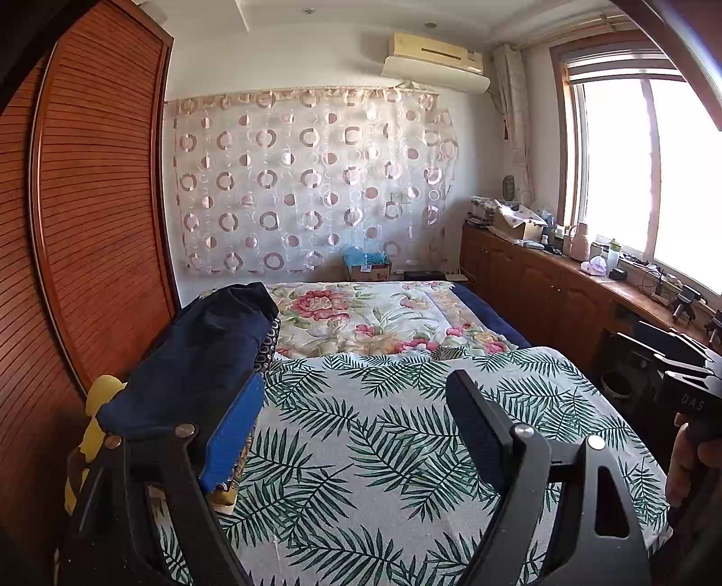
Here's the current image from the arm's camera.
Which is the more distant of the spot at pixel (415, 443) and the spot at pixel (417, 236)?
The spot at pixel (417, 236).
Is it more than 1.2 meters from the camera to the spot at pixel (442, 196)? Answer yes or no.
Yes.
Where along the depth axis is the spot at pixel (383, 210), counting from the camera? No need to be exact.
2.0 meters.
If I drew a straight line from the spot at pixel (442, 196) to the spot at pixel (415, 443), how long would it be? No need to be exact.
2.1 meters.
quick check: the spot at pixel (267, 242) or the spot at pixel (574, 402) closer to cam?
The spot at pixel (574, 402).
